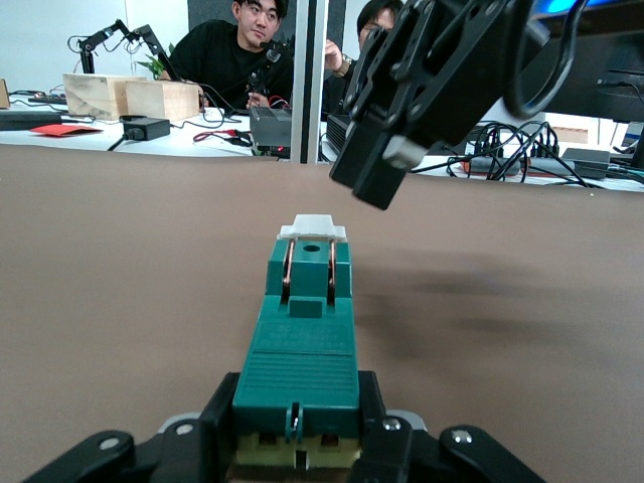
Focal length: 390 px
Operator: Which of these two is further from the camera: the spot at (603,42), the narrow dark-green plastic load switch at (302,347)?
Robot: the spot at (603,42)
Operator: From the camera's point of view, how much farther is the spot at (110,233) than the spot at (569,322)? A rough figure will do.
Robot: about 71 mm
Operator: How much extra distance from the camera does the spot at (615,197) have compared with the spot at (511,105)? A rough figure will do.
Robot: about 395 mm
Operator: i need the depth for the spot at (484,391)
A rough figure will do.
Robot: about 178 mm
